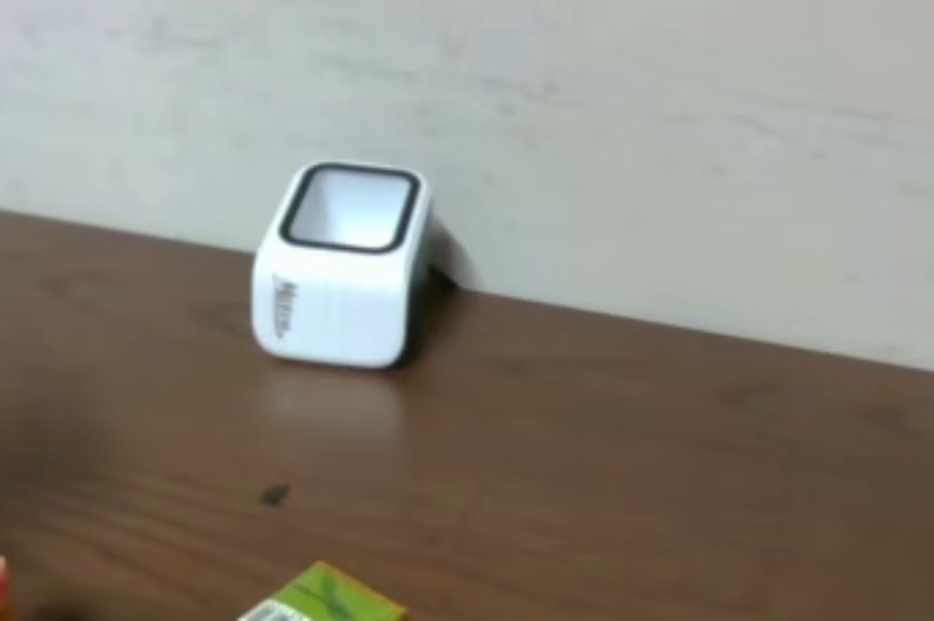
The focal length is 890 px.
Prompt: narrower than 40 millimetres, the white scanner @ column 342, row 254? Format: JSON
Response: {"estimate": false}

Prompt: Could you estimate how far the white scanner @ column 342, row 254 is from the camera, in millimeters? Roughly is fine. Format: JSON
Response: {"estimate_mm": 481}

